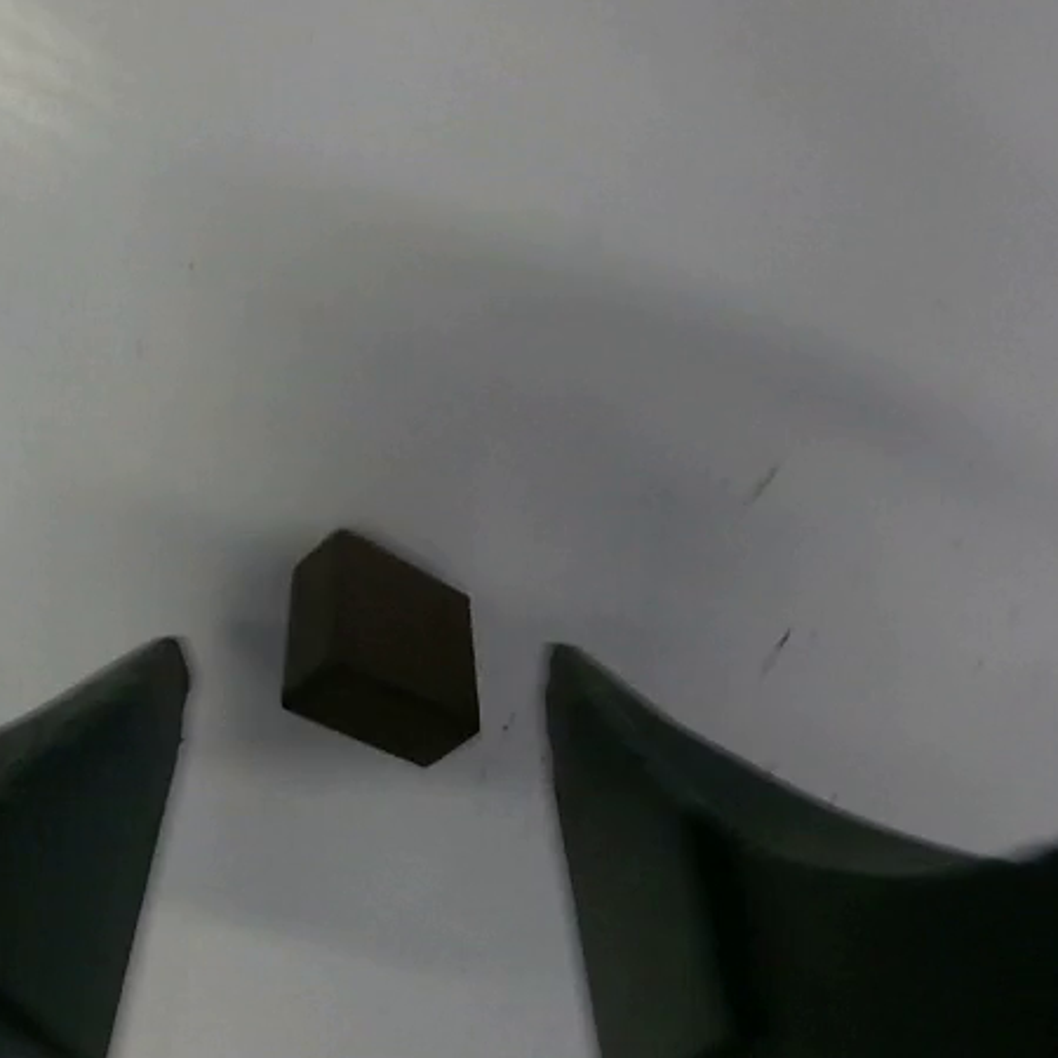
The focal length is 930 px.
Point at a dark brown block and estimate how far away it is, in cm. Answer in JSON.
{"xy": [377, 645], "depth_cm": 15.0}
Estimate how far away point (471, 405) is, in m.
0.163
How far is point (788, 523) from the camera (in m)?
0.182
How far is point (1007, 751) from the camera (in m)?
0.213
